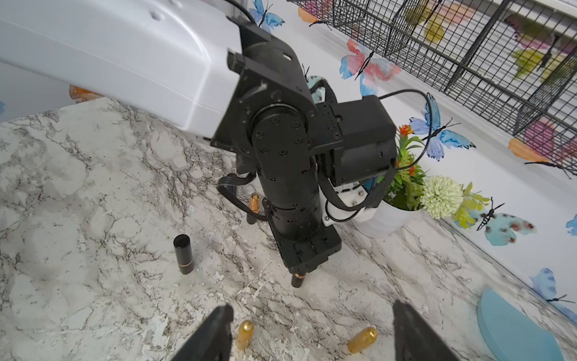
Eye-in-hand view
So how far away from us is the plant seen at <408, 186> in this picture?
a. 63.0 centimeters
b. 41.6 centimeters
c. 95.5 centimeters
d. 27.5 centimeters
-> b. 41.6 centimeters
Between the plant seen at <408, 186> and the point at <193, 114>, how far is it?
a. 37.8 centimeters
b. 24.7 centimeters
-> a. 37.8 centimeters
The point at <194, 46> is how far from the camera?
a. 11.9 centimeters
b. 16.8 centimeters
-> a. 11.9 centimeters
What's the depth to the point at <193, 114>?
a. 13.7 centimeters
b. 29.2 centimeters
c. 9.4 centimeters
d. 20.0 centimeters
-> a. 13.7 centimeters
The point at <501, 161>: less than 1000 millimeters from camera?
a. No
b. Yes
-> b. Yes
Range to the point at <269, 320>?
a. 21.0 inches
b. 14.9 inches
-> b. 14.9 inches
